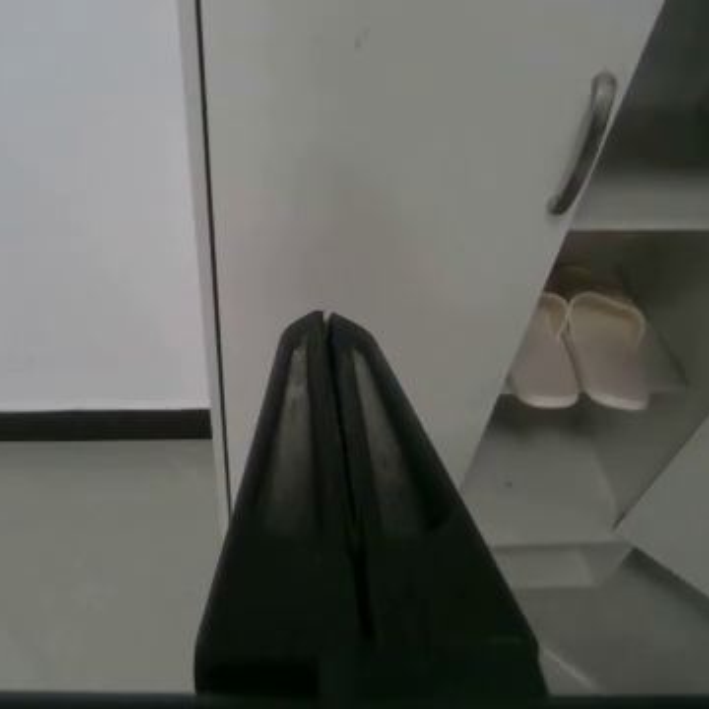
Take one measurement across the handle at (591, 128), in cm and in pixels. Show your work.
Actual size ~ 8.4 cm
Edge pixels: (562, 213), (611, 74)
Size in the image = sqrt((611 - 562)**2 + (213 - 74)**2) = 147 px
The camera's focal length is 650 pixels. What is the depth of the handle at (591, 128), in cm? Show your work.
Distance = focal length * actual size / size in the image = 650 * 8.4 / 147 = 37.1 cm
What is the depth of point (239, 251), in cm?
40.5
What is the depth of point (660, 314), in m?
0.686
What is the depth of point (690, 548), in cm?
68.3
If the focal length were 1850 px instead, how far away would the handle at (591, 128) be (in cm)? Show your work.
Distance = focal length * actual size / size in the image = 1850 * 8.4 / 147 = 105.7 cm
